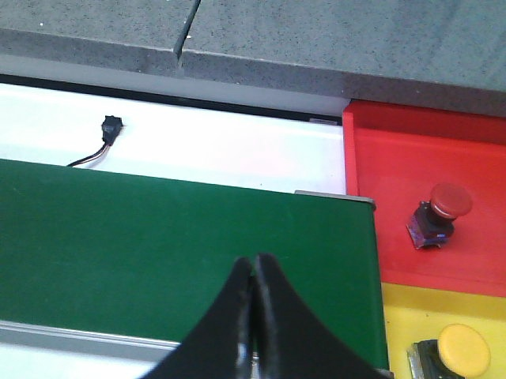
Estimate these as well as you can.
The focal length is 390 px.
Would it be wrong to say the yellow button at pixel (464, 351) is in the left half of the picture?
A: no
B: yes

B

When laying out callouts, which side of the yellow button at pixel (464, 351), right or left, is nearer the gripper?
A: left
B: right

A

